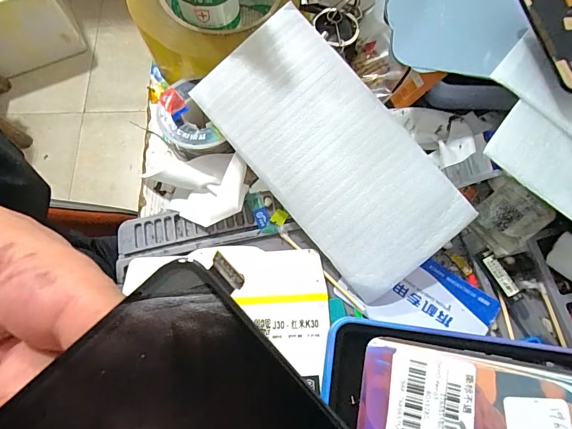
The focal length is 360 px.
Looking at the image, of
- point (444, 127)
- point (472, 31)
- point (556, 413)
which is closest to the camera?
point (556, 413)

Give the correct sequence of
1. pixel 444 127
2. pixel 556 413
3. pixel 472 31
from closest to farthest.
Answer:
1. pixel 556 413
2. pixel 472 31
3. pixel 444 127

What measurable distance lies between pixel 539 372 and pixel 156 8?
1.005 ft

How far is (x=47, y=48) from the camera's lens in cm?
120.5

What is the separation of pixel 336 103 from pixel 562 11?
0.400ft

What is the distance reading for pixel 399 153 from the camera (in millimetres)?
209

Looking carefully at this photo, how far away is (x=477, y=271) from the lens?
0.723 feet

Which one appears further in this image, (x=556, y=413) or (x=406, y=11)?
(x=406, y=11)

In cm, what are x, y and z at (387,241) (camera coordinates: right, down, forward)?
(5.9, 1.6, 20.6)

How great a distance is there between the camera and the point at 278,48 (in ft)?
0.73

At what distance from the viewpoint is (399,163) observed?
20.9 centimetres

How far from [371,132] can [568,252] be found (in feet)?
0.44

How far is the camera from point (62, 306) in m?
0.09

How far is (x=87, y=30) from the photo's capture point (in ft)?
4.22

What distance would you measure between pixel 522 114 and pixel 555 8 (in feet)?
0.18

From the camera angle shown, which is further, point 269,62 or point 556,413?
point 269,62

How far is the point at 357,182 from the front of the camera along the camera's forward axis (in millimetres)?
209

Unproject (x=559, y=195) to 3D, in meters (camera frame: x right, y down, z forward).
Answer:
(0.138, -0.010, 0.178)

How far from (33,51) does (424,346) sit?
1.48m

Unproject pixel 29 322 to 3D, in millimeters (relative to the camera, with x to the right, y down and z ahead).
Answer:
(-61, 26, 87)

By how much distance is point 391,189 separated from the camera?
0.21 metres
